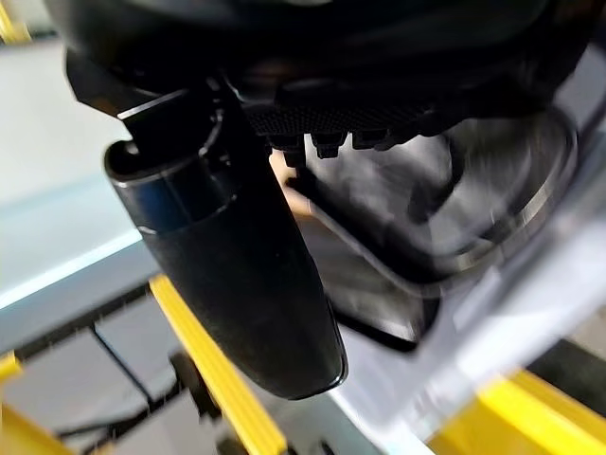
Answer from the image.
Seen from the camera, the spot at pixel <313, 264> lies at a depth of 82 millimetres.
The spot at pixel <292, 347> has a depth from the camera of 79 millimetres.
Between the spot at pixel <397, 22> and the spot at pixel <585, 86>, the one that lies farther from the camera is the spot at pixel <585, 86>.
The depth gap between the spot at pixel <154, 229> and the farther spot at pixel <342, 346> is 45 millimetres.
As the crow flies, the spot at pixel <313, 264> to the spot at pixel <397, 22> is 57 millimetres.
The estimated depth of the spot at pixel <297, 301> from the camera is 73 millimetres.
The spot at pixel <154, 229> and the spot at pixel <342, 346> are 74 millimetres apart.
